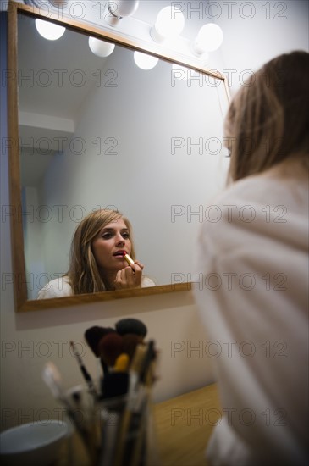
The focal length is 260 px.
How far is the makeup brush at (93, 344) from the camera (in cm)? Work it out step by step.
Edges: (111, 327), (103, 374)
True size parallel to the image plane ~ 9.1 cm
Size in the image = sqrt((111 - 103)**2 + (374 - 327)**2) = 48 px
Depth = focal length * true size / size in the image = 260 * 9.1 / 48 = 49.3 cm
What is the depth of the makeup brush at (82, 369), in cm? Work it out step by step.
Edges: (70, 340), (96, 397)
True size parallel to the image plane ~ 11.2 cm
Size in the image = sqrt((96 - 70)**2 + (397 - 340)**2) = 63 px
Depth = focal length * true size / size in the image = 260 * 11.2 / 63 = 46.2 cm
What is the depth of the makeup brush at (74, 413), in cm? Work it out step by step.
Edges: (47, 363), (95, 465)
True size parallel to the image plane ~ 15.5 cm
Size in the image = sqrt((95 - 47)**2 + (465 - 363)**2) = 113 px
Depth = focal length * true size / size in the image = 260 * 15.5 / 113 = 35.7 cm
